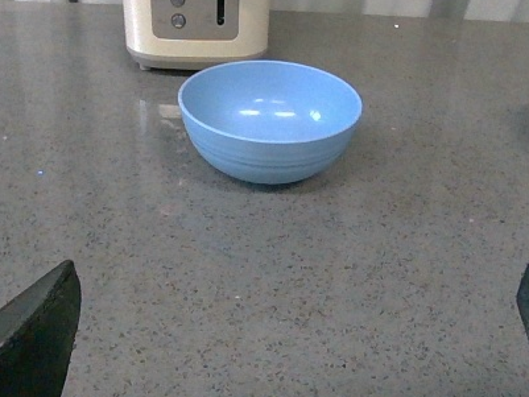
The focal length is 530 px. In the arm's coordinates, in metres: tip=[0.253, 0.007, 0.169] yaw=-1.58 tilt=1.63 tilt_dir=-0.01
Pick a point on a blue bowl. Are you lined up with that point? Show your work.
Blue bowl: pixel (271, 122)
Going straight down, the gripper lands: below the picture
Error right in the picture ≈ 0.016 m
Error up in the picture ≈ 0.334 m
Picture right, in the arm's axes = (cos(yaw), sin(yaw)) = (cos(-1.58), sin(-1.58)) = (-0.009, -1.000)
Picture up, in the arm's axes = (-sin(yaw), cos(yaw)) = (1.000, -0.009)
Move = error right · picture right + error up · picture up = 0.016 · (-0.009, -1.000) + 0.334 · (1.000, -0.009) = (0.334, -0.019) m
Target = tip + move = (0.253, 0.007) + (0.334, -0.019) = (0.587, -0.012) m
Length of the move = √(0.334² + (-0.019)²) = 0.335 m
Lined up (within 0.02 m)? 0.335 ≥ 0.02, so no
